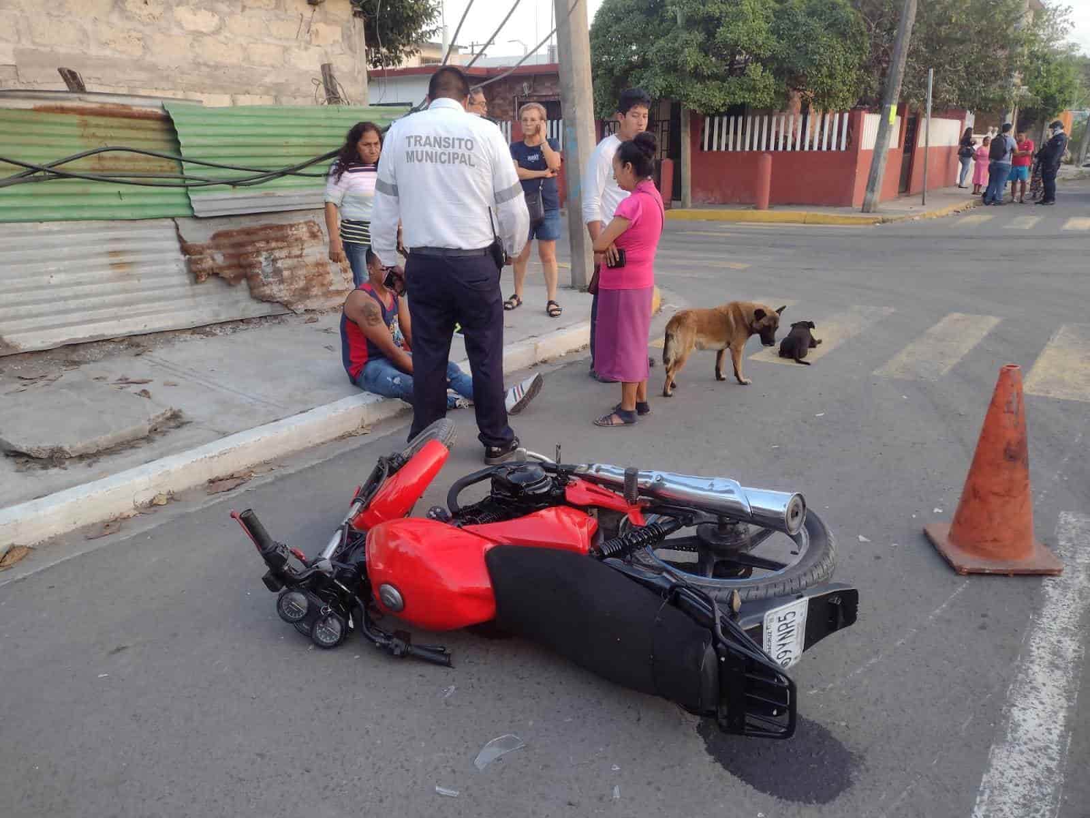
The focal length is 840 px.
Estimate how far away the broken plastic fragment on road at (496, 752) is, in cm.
262.5
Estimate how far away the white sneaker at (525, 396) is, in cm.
554.3
